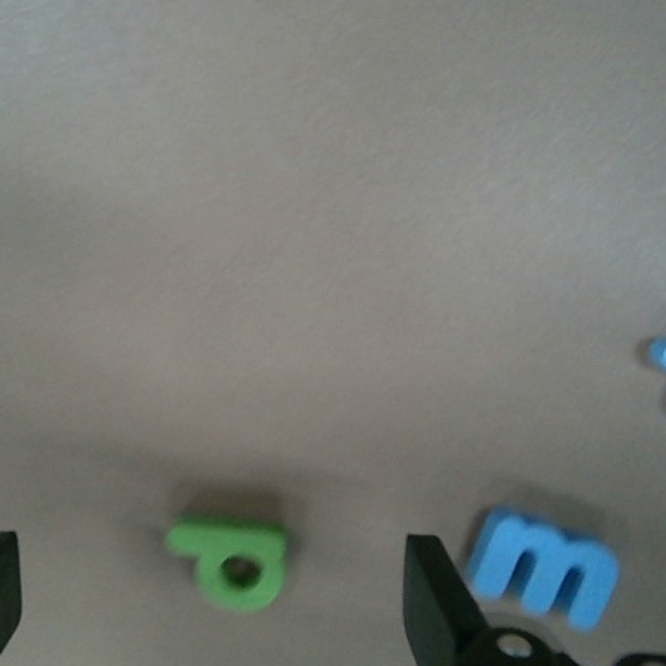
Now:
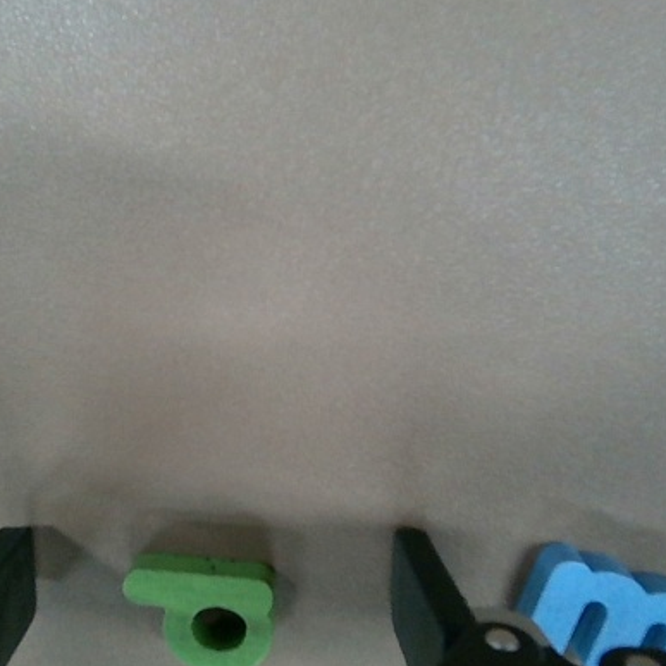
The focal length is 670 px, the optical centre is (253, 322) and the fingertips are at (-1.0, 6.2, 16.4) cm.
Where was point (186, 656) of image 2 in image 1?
[215, 596]
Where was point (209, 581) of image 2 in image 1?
[233, 536]
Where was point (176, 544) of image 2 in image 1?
[207, 506]
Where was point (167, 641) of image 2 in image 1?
[200, 584]
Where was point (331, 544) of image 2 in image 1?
[330, 506]
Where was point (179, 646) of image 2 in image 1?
[209, 587]
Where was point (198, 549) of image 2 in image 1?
[225, 510]
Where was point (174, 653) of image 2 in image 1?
[205, 593]
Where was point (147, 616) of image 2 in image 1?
[184, 564]
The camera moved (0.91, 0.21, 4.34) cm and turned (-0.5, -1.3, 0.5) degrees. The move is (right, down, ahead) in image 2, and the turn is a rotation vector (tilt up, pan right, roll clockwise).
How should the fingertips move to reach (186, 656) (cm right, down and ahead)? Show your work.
In image 1: (215, 596)
Lens distortion: small
Corrected for the turn = (215, 596) rotated by (0.5, 1.3, -0.5) degrees = (233, 589)
Shift in y = 589 - 656 = -67 px
Pixels from centre = 589 - 322 = 267 px
Depth = (focal length * move down - pixels from centre * move ahead) / shift = (670 * 0.21 - 267 * 4.34) / (-67) = (140.7 - 1158.78) / (-67) = -1018.08 / (-67) = 15.2 cm
Right of the camera = (x - centre x) * depth / focal length = (186 - 253) * 15.2 / 670 = -1.5 cm
Down from the camera = (y - centre y) * depth / focal length = (656 - 322) * 15.2 / 670 = 7.6 cm
From the fingertips = (right, down, depth) - fingertips = (-1.5, 7.6, 15.2) - (-1.0, 6.2, 16.4) = (-0.5, 1.4, -1.2) cm
Between the fingers? maybe
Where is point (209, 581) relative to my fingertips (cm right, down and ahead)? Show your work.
In image 1: (233, 536)
Lens distortion: small
Corrected for the turn = (233, 536) rotated by (0.5, 1.3, -0.5) degrees = (250, 530)
Shift in y = 530 - 581 = -51 px
Pixels from centre = 530 - 322 = 208 px
Depth = (focal length * move down - pixels from centre * move ahead) / shift = (670 * 0.21 - 208 * 4.34) / (-51) = (140.7 - 902.72) / (-51) = -762.02 / (-51) = 14.9 cm
Right of the camera = (x - centre x) * depth / focal length = (209 - 253) * 14.9 / 670 = -1.0 cm
Down from the camera = (y - centre y) * depth / focal length = (581 - 322) * 14.9 / 670 = 5.8 cm
From the fingertips = (right, down, depth) - fingertips = (-1.0, 5.8, 14.9) - (-1.0, 6.2, 16.4) = (0.0, -0.4, -1.5) cm
Between the fingers? yes
